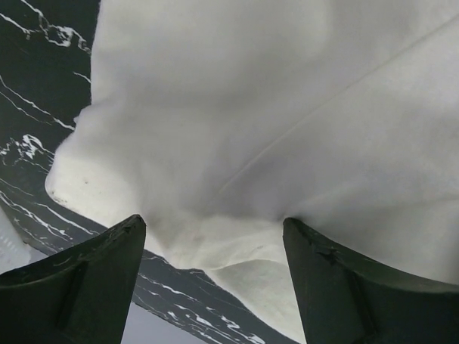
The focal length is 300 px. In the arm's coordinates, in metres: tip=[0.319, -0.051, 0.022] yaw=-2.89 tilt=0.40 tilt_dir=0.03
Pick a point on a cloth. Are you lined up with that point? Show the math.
Cloth: at (241, 115)
Going straight down, the gripper lands at: (218, 214)
Error right in the image ≈ 0.005 m
Error up in the image ≈ 0.056 m
Image right, in the arm's axes = (cos(yaw), sin(yaw)) = (cos(-2.89), sin(-2.89)) = (-0.969, -0.249)
Image up, in the arm's axes = (-sin(yaw), cos(yaw)) = (0.249, -0.969)
Move = error right × image right + error up × image up = 0.005 × (-0.969, -0.249) + 0.056 × (0.249, -0.969) = (0.009, -0.056) m
Goal = tip + move = (0.319, -0.051) + (0.009, -0.056) = (0.328, -0.107) m
Distance to move = √(0.009² + (-0.056)²) = 0.057 m
Lined up (within 0.02 m)? 0.057 ≥ 0.02, so no
